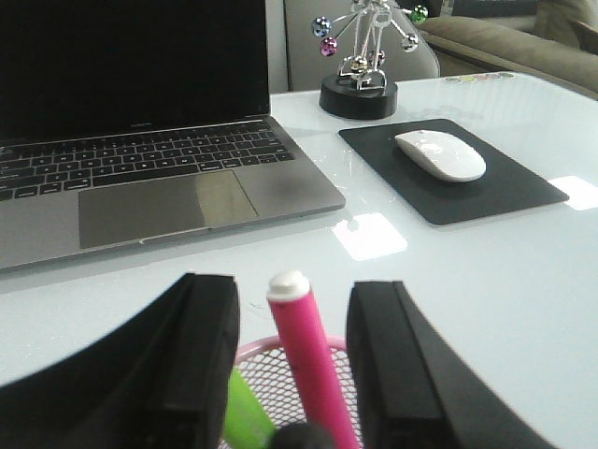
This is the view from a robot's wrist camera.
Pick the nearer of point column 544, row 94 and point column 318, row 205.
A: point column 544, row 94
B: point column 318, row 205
B
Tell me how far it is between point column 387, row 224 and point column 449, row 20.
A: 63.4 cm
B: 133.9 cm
B
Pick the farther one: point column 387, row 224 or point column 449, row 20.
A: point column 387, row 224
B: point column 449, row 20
B
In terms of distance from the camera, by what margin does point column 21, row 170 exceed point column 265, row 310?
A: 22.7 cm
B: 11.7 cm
B
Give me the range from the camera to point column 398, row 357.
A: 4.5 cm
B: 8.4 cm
B
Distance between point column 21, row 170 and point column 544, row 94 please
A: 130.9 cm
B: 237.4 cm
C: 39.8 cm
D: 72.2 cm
D
